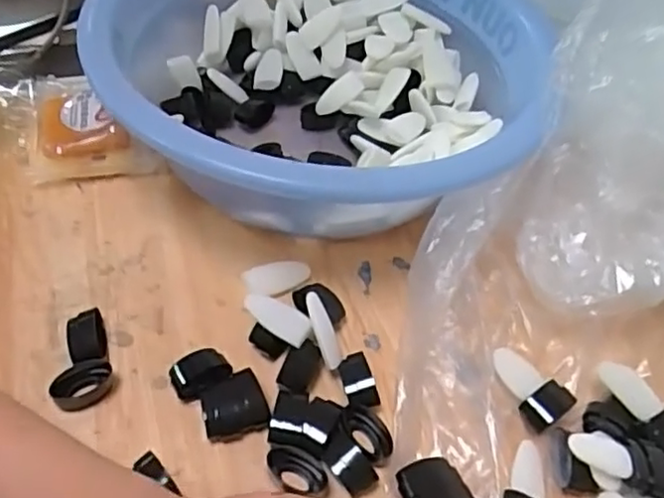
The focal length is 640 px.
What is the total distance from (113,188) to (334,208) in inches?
7.34

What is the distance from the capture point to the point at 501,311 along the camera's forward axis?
0.423 metres

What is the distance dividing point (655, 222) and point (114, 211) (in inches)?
14.71

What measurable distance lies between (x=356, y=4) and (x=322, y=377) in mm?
373

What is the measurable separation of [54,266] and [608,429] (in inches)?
14.13

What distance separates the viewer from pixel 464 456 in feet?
1.226

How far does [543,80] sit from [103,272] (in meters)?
0.321

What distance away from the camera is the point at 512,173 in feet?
1.277

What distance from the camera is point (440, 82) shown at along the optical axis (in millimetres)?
536

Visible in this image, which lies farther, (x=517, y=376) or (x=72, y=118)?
(x=72, y=118)

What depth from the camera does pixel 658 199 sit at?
1.392ft

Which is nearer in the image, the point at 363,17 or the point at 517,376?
the point at 517,376

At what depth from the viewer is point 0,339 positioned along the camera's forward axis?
0.393 metres

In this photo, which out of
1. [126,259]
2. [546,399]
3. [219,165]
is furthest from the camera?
[126,259]

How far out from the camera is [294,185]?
0.353 meters

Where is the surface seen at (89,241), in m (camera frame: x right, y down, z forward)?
(-0.171, -0.006, 0.448)

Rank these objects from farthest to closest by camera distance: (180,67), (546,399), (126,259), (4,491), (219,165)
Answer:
(180,67) > (126,259) > (546,399) > (219,165) > (4,491)

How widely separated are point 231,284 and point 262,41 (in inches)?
9.70

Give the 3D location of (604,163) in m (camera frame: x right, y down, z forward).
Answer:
(0.184, -0.059, 0.440)

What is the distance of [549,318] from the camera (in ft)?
1.449

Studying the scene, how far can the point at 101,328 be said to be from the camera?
39.5cm

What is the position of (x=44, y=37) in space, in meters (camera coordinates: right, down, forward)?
(-0.249, -0.183, 0.531)

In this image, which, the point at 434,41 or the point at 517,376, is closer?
the point at 517,376
